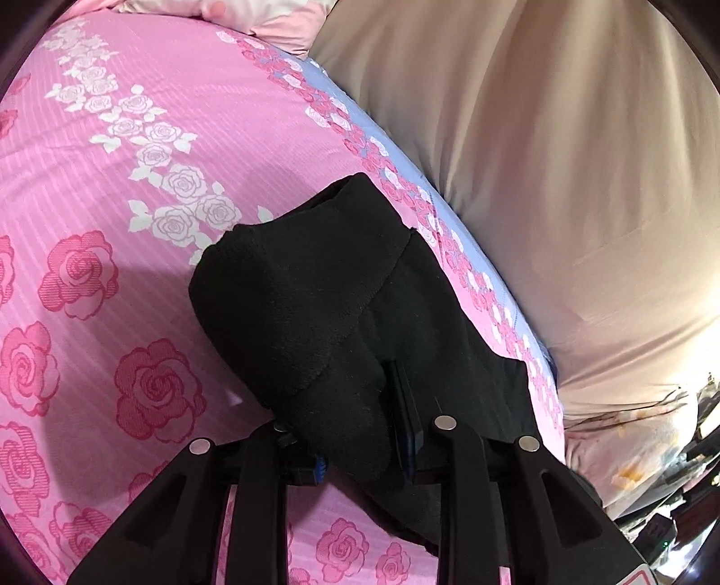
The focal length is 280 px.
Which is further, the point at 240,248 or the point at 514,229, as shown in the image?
the point at 514,229

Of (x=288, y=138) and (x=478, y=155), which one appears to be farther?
(x=478, y=155)

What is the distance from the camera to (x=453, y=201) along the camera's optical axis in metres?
0.488

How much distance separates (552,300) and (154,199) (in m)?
0.643

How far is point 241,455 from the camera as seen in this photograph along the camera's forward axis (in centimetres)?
6.9

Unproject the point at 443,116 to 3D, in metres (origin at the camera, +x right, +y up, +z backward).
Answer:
(0.135, 0.304, -0.371)

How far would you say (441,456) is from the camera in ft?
0.233

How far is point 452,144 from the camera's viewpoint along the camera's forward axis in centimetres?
40.1

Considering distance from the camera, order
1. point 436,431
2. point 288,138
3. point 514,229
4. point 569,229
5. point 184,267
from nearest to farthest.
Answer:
1. point 436,431
2. point 184,267
3. point 288,138
4. point 569,229
5. point 514,229

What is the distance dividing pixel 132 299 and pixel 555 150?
0.498m

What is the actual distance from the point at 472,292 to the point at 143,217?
1.279 ft

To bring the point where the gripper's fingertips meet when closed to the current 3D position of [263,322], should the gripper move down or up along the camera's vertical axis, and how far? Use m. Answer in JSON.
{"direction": "up", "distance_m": 0.028}

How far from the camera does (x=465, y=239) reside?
18.65 inches

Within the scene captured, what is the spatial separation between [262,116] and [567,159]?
42.0cm

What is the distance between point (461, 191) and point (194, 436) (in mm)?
517

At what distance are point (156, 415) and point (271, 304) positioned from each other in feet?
0.203

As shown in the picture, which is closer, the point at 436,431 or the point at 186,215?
the point at 436,431

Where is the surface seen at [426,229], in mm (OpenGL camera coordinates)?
(83, 92, -343)

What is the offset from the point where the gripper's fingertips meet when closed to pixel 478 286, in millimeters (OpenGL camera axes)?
(186, 57, -288)

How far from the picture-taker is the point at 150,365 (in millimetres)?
79

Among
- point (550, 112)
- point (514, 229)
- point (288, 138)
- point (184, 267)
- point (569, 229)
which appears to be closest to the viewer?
point (184, 267)

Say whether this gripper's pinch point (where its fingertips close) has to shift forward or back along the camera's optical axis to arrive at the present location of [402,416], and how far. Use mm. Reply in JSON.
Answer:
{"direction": "back", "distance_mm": 46}

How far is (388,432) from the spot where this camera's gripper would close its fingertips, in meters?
0.039

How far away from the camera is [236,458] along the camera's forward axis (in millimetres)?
68

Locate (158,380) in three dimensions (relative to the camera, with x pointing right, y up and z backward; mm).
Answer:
(-75, -30, -79)

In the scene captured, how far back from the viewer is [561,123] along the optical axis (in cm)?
26.7

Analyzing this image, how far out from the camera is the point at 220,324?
0.262 ft
